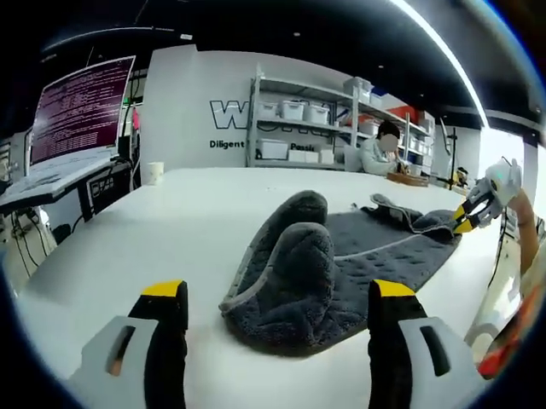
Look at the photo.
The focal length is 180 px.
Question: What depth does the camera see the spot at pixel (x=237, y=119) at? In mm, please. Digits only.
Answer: 2513

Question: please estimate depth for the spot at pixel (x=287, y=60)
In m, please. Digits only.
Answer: 2.379

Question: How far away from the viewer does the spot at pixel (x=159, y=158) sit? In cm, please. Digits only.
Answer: 220.6

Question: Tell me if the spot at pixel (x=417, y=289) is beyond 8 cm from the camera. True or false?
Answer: true

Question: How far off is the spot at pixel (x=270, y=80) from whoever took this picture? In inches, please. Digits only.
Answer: 77.0

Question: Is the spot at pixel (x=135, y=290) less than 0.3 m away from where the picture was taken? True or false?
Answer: true

